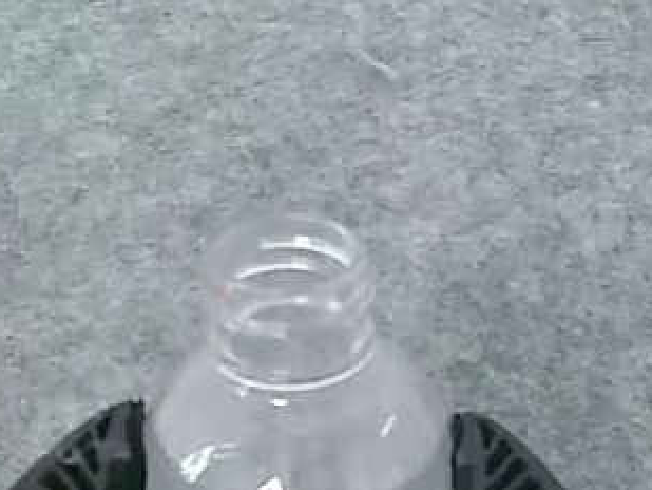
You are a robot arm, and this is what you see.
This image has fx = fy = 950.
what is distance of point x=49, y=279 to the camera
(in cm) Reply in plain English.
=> Estimated at 33.4 centimeters.
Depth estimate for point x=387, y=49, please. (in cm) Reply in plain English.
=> It's about 40.7 centimeters away.
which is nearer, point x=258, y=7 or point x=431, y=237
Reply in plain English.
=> Point x=431, y=237, by the look of it.
